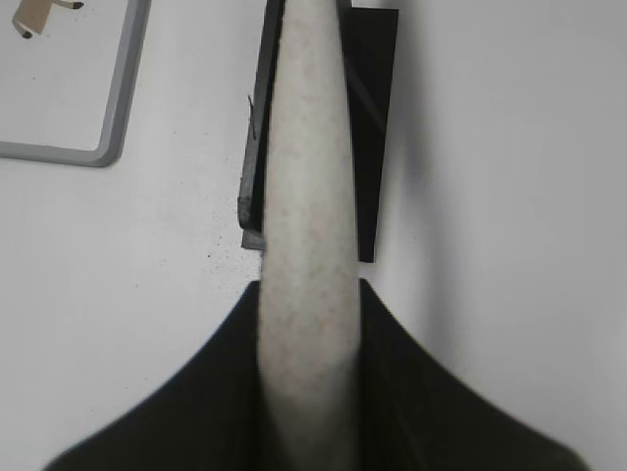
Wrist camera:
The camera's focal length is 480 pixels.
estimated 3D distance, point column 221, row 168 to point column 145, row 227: 5.8cm
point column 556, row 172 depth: 27.4cm
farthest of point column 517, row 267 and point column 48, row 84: point column 48, row 84
